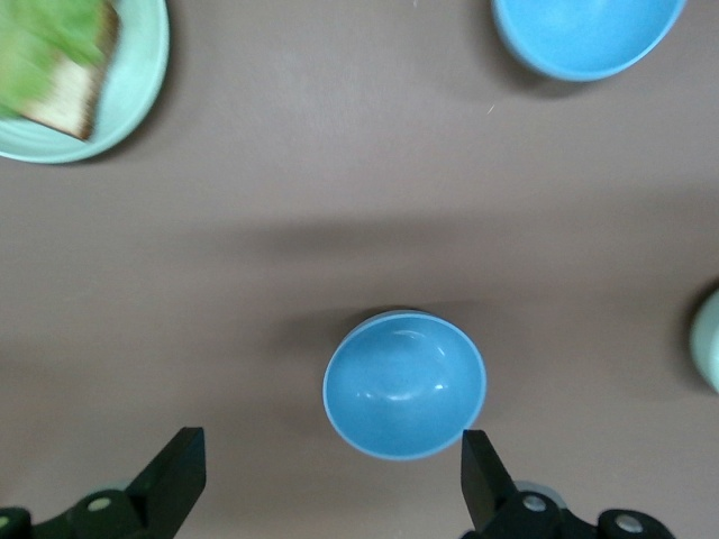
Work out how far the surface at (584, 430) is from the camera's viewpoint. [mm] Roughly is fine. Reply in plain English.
The picture puts the surface at (584, 430) at a depth of 437 millimetres.
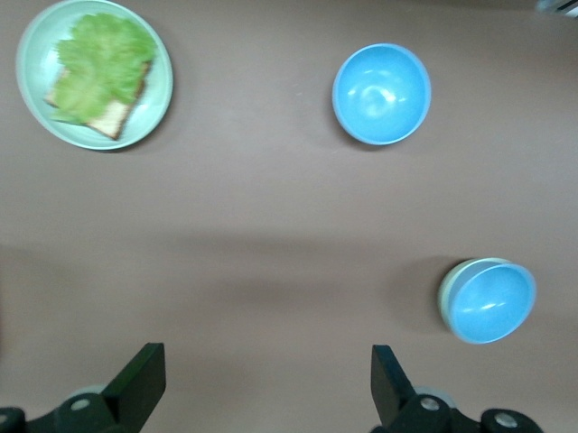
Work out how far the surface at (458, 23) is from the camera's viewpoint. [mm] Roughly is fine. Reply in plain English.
The picture puts the surface at (458, 23) at a depth of 519 millimetres.
